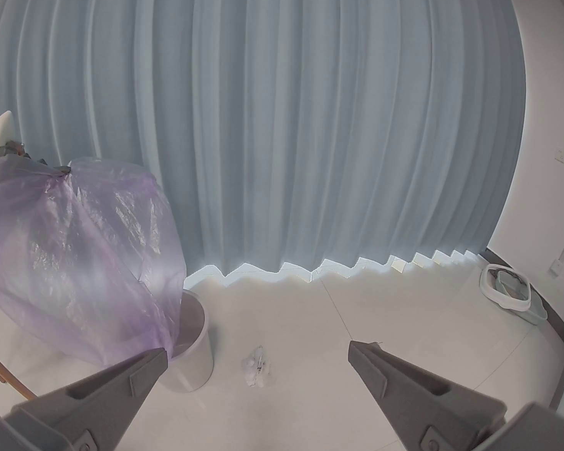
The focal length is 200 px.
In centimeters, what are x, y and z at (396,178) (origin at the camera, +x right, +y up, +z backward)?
(49.4, 21.3, -80.9)

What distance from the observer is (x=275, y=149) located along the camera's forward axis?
65.4 centimetres

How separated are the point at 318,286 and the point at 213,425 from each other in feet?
2.210

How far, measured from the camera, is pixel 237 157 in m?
0.693

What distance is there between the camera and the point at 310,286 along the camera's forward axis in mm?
858

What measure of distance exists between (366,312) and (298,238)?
0.424 m

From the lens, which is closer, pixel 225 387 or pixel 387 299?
pixel 225 387

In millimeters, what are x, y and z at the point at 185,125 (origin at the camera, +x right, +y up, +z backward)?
(-320, 353, -606)

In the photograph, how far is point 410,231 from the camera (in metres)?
0.938

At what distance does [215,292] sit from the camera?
778 mm

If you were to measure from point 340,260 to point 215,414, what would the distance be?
32.21 inches

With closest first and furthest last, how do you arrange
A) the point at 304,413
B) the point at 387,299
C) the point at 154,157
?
the point at 304,413 → the point at 154,157 → the point at 387,299

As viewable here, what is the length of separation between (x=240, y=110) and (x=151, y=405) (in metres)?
0.952

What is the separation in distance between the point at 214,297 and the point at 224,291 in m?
0.054

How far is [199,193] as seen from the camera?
73.8 centimetres

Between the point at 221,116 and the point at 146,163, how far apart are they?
1.090 feet

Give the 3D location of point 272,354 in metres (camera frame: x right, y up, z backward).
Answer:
(-0.025, -0.406, -0.549)

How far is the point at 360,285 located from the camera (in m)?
0.879

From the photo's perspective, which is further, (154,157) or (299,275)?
(299,275)

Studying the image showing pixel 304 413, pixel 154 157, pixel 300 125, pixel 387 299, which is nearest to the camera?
pixel 304 413

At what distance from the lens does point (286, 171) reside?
2.289 feet

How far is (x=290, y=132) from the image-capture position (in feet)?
2.124
